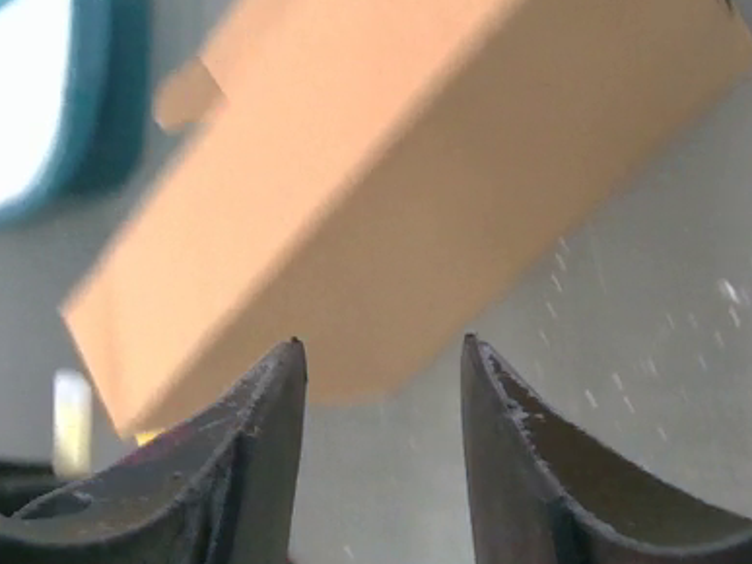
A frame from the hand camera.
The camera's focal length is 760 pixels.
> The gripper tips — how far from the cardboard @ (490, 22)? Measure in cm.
11.0 centimetres
